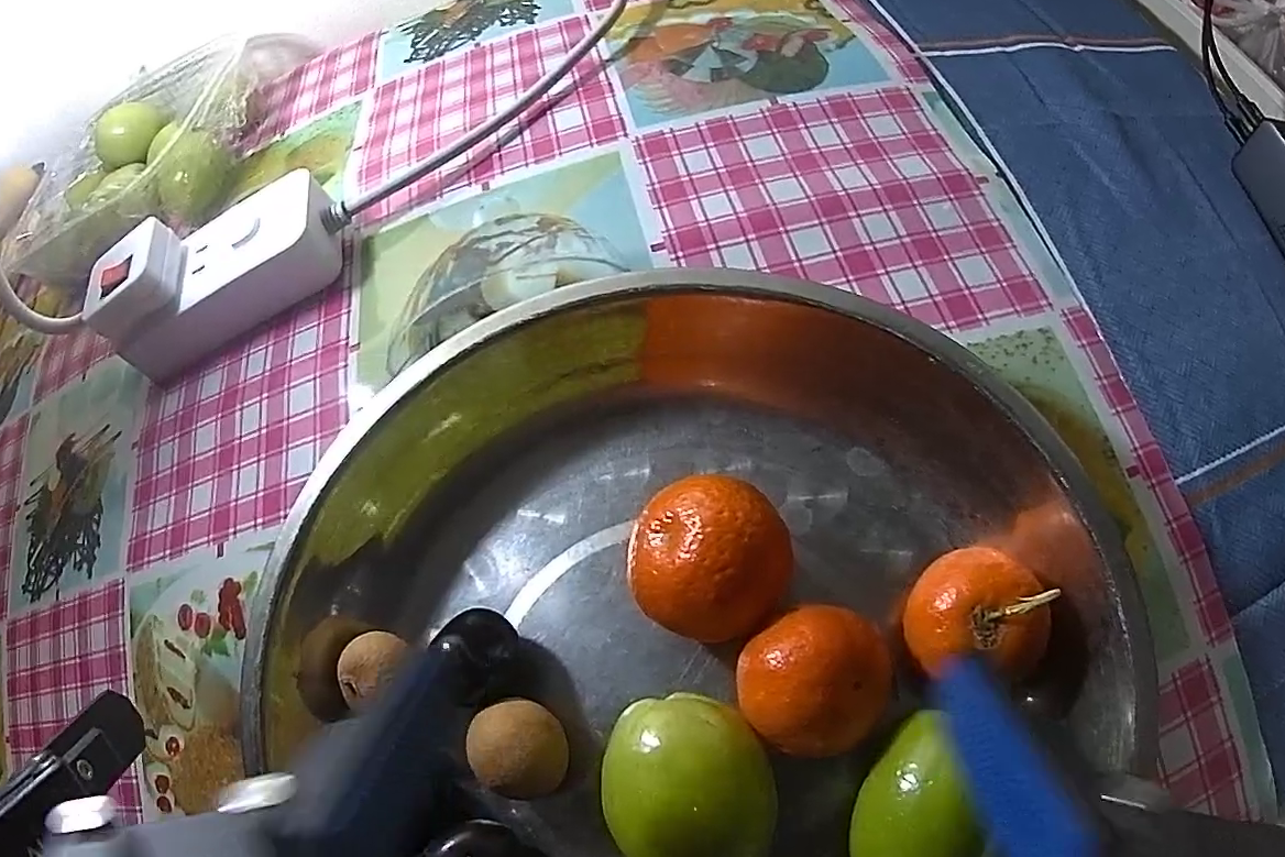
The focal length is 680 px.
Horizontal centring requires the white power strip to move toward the right.
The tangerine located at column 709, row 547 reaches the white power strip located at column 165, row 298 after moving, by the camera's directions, 0.216m left, 0.086m up and 0.058m forward.
